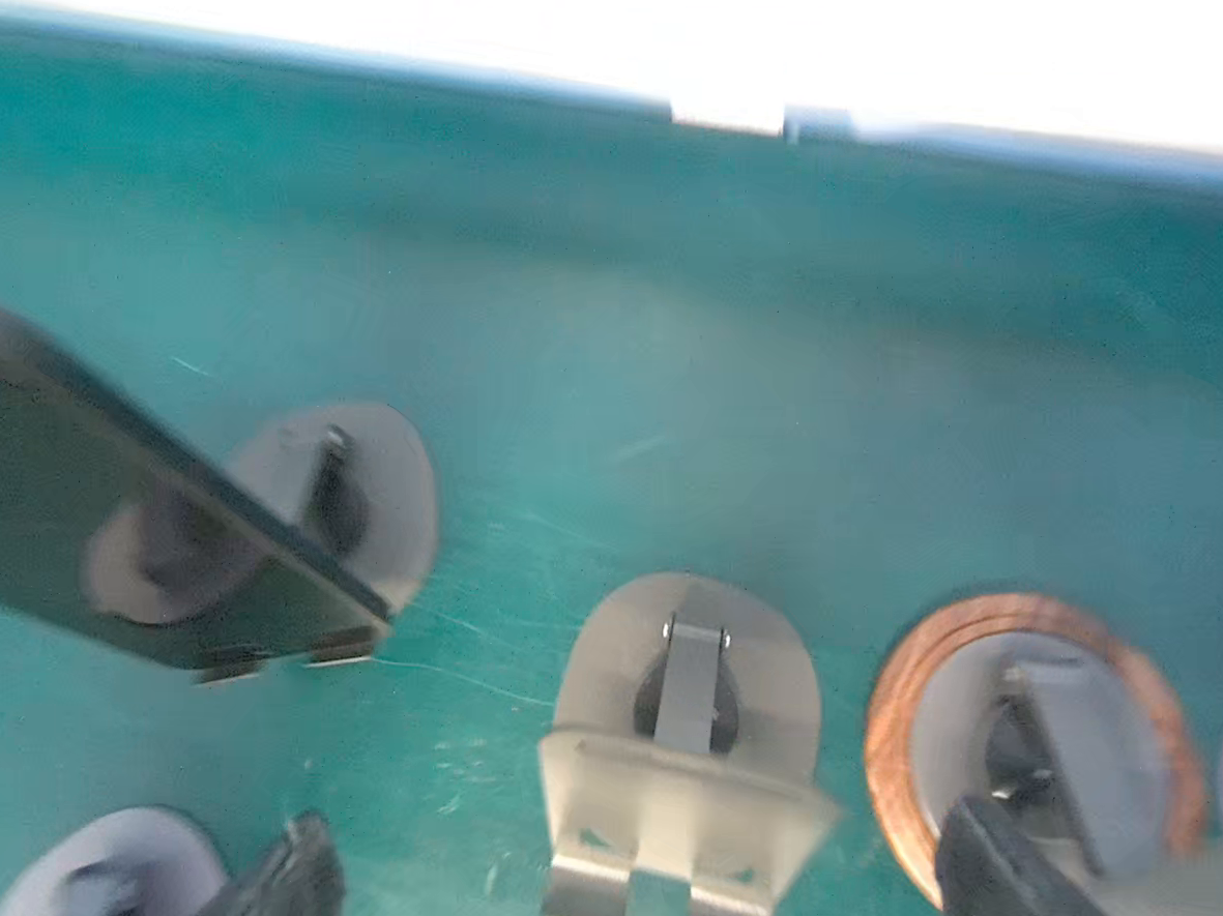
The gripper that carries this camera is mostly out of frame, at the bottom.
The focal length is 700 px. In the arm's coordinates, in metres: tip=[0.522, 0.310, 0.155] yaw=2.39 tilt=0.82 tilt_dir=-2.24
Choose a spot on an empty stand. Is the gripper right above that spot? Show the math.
Empty stand: at (685, 769)
Spot straight below the gripper: (638, 804)
Offset right in the image ≈ 0.010 m
Offset up in the image ≈ 0.007 m
Image right, in the arm's axes = (cos(yaw), sin(yaw)) = (cos(2.39), sin(2.39)) = (-0.731, 0.683)
Image up, in the arm's axes = (-sin(yaw), cos(yaw)) = (-0.683, -0.731)
Move = offset right × image right + offset up × image up = 0.010 × (-0.731, 0.683) + 0.007 × (-0.683, -0.731) = (-0.012, 0.002) m
Target = tip + move = (0.522, 0.310) + (-0.012, 0.002) = (0.510, 0.312) m
Distance to move = √((-0.012)² + 0.002²) = 0.012 m
Lined up (within 0.02 m)? 0.012 < 0.02, so yes
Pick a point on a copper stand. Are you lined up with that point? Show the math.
Copper stand: at (894, 736)
Spot straight below the gripper: (638, 804)
Offset right in the image ≈ 0.072 m
Offset up in the image ≈ 0.010 m
Image right, in the arm's axes = (cos(yaw), sin(yaw)) = (cos(2.39), sin(2.39)) = (-0.731, 0.683)
Image up, in the arm's axes = (-sin(yaw), cos(yaw)) = (-0.683, -0.731)
Move = offset right × image right + offset up × image up = 0.072 × (-0.731, 0.683) + 0.010 × (-0.683, -0.731) = (-0.059, 0.042) m
Target = tip + move = (0.522, 0.310) + (-0.059, 0.042) = (0.463, 0.352) m
Distance to move = √((-0.059)² + 0.042²) = 0.072 m
Lined up (within 0.02 m)? 0.072 ≥ 0.02, so no
